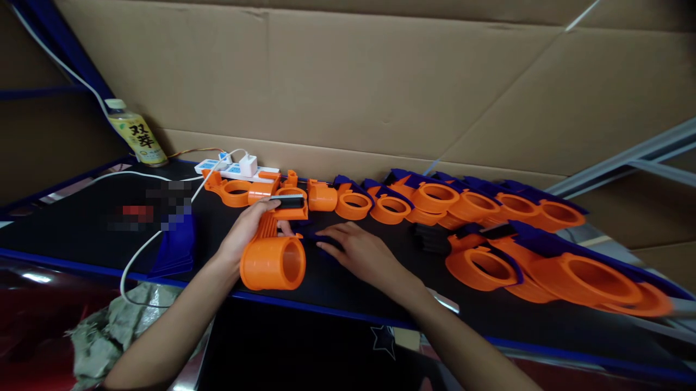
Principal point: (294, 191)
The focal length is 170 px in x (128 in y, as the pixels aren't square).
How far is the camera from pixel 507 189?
406 millimetres

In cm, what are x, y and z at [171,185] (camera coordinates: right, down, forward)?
(-33.4, -2.2, 47.1)

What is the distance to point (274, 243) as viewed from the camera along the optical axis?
8.02 inches

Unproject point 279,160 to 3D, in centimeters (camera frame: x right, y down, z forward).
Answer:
(-4.4, -11.9, 50.2)

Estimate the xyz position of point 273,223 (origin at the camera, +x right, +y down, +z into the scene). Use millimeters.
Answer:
(-33, 65, 270)

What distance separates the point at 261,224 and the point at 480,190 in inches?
19.59

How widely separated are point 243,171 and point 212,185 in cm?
9.3

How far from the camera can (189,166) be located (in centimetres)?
51.9

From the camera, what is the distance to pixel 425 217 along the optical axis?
15.84 inches

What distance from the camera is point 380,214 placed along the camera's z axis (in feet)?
1.300

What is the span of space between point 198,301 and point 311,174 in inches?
16.59

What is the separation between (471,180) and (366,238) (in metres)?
0.374

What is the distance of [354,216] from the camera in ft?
1.313

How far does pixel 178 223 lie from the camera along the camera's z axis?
0.349 m

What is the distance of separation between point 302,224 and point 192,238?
0.208 metres

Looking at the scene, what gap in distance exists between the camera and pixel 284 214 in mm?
262

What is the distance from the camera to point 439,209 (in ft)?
1.268

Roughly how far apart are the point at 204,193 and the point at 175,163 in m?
0.216
